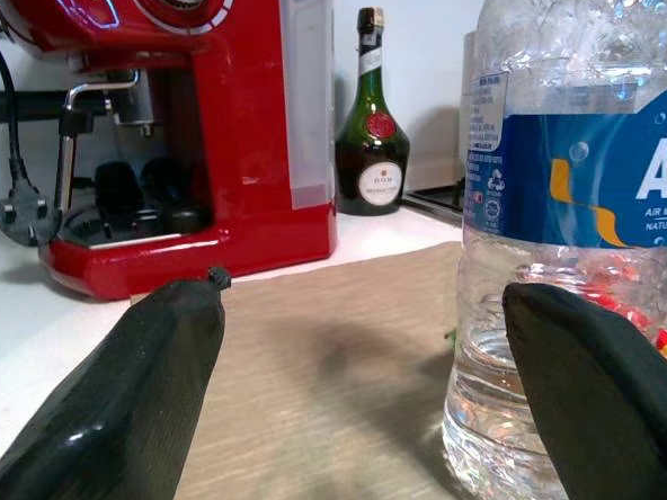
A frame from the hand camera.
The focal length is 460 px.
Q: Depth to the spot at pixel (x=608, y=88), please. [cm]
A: 11.9 cm
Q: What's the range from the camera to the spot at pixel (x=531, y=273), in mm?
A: 137 mm
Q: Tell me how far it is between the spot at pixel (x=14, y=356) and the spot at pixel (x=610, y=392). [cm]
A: 31.4 cm
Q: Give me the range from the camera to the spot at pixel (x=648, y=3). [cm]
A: 11.9 cm
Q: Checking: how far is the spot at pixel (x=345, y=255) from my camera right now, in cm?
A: 43.6 cm
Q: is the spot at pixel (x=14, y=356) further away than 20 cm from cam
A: Yes
